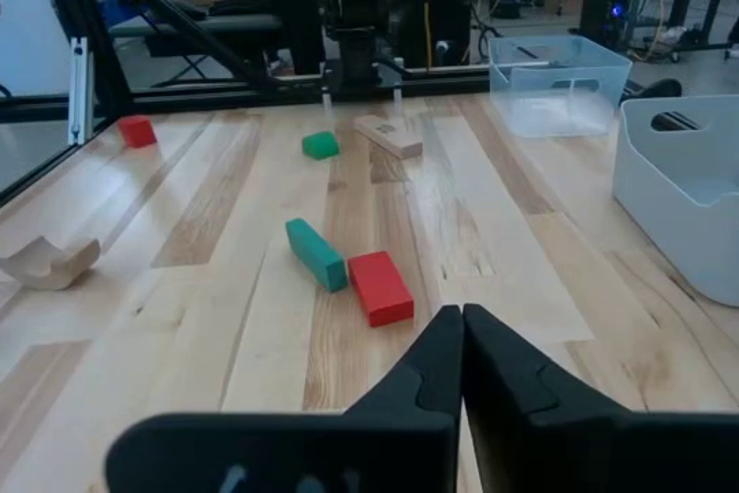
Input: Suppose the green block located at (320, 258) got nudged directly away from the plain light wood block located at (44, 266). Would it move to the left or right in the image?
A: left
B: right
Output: B
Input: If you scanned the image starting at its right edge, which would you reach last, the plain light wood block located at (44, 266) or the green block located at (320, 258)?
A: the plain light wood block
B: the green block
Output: A
